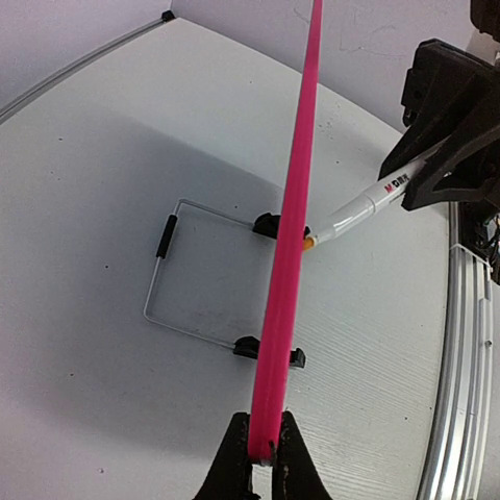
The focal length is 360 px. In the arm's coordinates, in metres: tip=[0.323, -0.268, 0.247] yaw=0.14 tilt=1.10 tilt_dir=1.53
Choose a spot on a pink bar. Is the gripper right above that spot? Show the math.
Pink bar: at (285, 278)
Where the gripper would land: (181, 448)
Gap right in the image ≈ -0.008 m (as if seen from straight overhead; perspective puts the point's pixel right of the landing spot)
Gap up in the image ≈ 0.026 m
Image right, in the arm's axes = (cos(yaw), sin(yaw)) = (cos(0.14), sin(0.14)) = (0.990, 0.140)
Image up, in the arm's axes = (-sin(yaw), cos(yaw)) = (-0.140, 0.990)
Move = gap right × image right + gap up × image up = -0.008 × (0.990, 0.140) + 0.026 × (-0.140, 0.990) = (-0.012, 0.025) m
Goal = tip + move = (0.323, -0.268) + (-0.012, 0.025) = (0.311, -0.243) m
Length of the move = √((-0.012)² + 0.025²) = 0.028 m
Lined up (within 0.02 m)? 0.028 ≥ 0.02, so no
